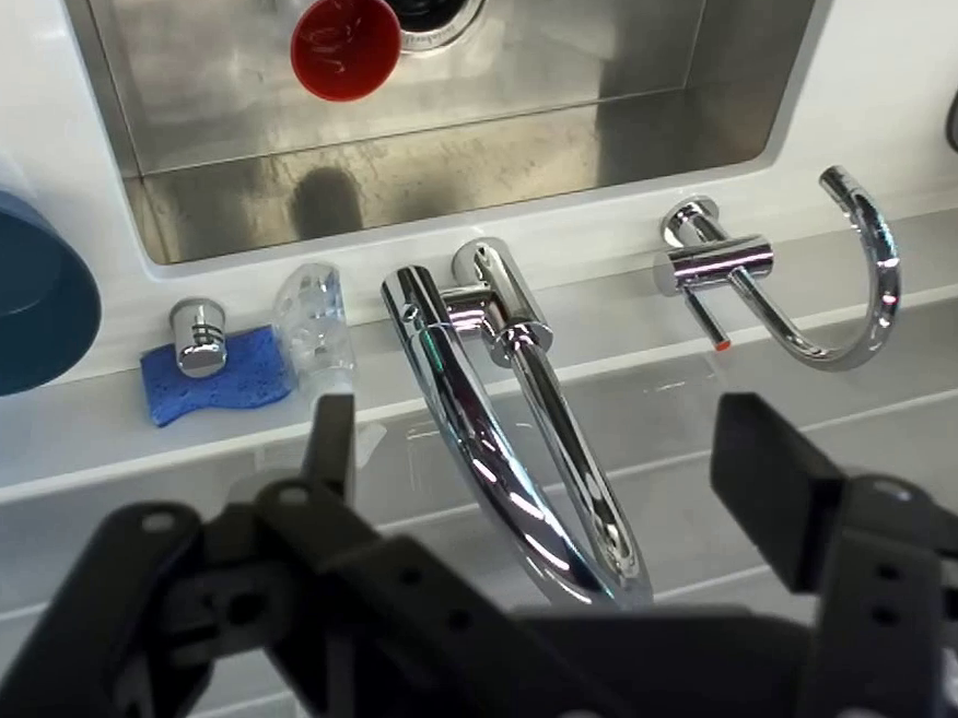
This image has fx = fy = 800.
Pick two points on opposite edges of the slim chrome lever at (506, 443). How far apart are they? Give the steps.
True span ≈ 9.1 cm
Edge pixels: (459, 463), (573, 416)
Span in the image = sqrt((573 - 459)^2 + (463 - 416)^2) = 123 px
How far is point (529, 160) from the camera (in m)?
0.76
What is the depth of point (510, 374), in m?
0.68
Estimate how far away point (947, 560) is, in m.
0.11
